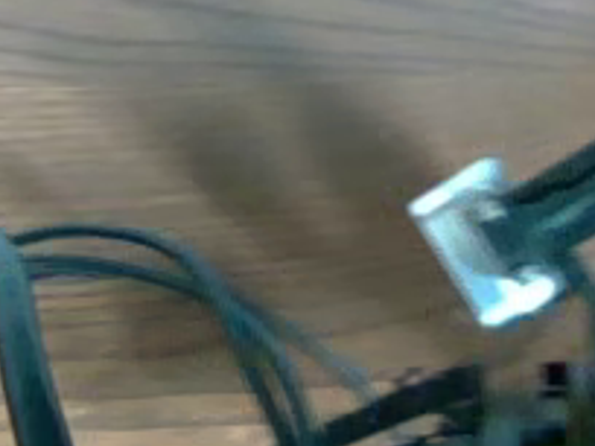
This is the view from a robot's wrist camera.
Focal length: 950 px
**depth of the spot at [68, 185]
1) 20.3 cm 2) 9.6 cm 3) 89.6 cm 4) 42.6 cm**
4)

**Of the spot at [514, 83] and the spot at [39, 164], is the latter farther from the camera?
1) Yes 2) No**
2)

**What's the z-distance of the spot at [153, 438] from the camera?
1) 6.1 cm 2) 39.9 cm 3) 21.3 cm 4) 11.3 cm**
2)

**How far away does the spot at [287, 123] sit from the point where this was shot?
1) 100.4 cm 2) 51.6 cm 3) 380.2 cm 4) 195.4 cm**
2)

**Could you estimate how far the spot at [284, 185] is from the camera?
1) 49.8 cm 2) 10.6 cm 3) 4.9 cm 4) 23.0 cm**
1)

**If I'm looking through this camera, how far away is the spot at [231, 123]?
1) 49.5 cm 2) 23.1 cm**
1)

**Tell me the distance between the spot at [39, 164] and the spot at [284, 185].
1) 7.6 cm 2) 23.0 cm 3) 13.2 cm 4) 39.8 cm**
3)

